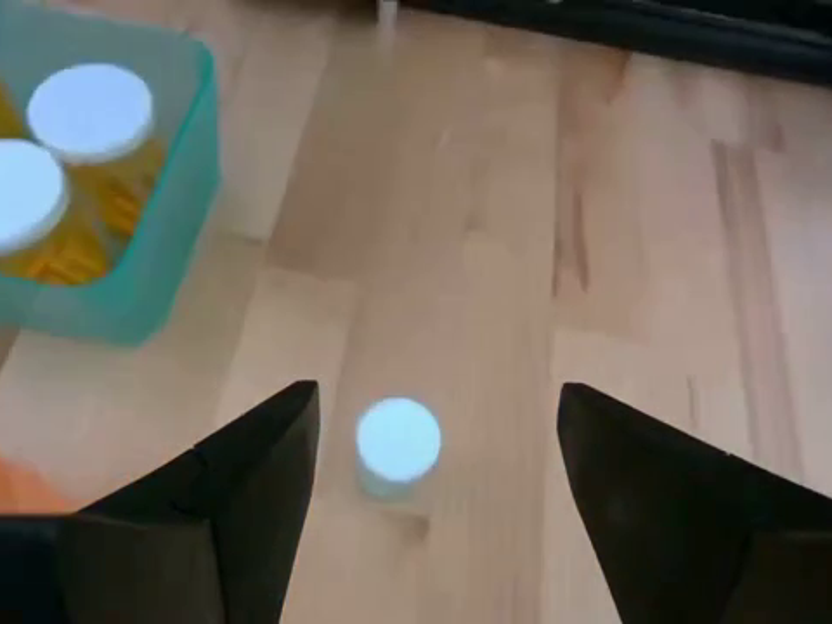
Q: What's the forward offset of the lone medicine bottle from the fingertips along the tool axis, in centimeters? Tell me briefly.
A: Something like 5.6 centimetres.
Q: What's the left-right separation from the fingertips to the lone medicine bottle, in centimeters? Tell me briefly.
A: Something like 0.8 centimetres to the left.
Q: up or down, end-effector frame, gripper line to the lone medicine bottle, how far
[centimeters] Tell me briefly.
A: Around 4.2 centimetres down, I think.
